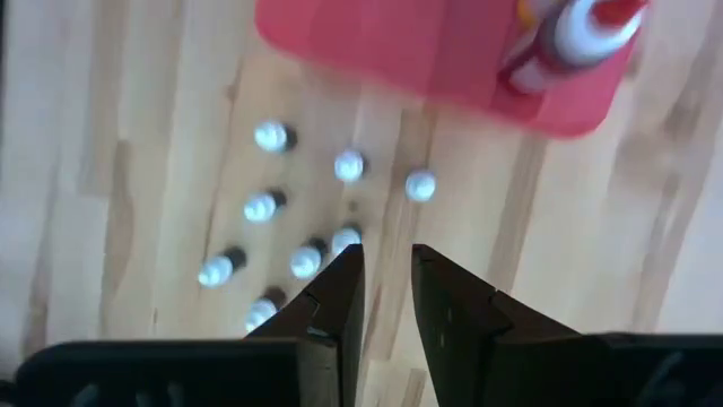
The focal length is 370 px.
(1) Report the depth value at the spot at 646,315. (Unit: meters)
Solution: 0.251 m.
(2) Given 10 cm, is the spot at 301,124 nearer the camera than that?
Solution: No.
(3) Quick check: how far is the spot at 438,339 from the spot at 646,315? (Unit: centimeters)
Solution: 24.9 cm.
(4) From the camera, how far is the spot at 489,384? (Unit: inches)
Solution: 2.4 in.
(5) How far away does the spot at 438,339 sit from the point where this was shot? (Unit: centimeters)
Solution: 8.6 cm.
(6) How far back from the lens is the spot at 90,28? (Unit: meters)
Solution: 0.268 m.
